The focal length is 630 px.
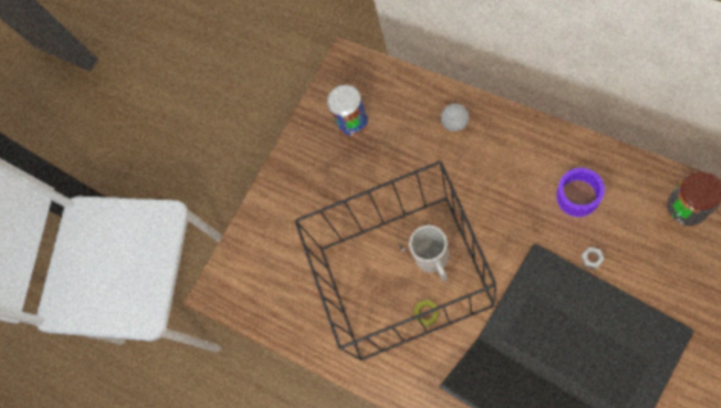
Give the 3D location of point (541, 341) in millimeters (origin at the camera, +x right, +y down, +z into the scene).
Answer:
(364, 277, 1243)

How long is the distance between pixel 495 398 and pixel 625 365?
0.30 metres

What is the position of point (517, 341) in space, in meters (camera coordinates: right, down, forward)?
(0.317, 0.278, 1.251)

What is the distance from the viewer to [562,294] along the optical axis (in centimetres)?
126.6

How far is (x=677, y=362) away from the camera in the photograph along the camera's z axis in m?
1.18

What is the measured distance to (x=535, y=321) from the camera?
1258mm

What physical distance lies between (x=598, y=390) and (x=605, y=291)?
0.20m

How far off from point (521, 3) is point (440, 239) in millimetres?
571

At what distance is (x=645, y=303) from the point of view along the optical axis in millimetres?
1230

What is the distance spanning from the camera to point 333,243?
4.594 ft

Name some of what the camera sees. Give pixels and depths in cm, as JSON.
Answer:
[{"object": "jar", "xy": [695, 199], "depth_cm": 118.4}, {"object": "can", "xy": [347, 110], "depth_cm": 138.9}, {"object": "laptop", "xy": [572, 369], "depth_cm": 121.3}, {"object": "mug", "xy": [430, 248], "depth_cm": 135.9}]

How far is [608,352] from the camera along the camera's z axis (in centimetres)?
121.2

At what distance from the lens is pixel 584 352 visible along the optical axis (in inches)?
48.01

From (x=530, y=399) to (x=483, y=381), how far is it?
0.10m

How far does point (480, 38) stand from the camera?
1.64 metres
